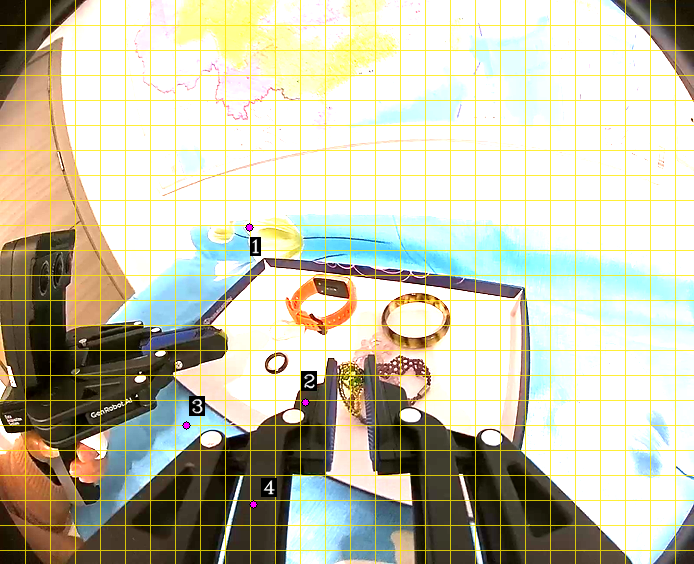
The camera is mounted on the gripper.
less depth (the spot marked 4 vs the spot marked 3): The spot marked 4
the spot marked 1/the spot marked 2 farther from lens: The spot marked 1
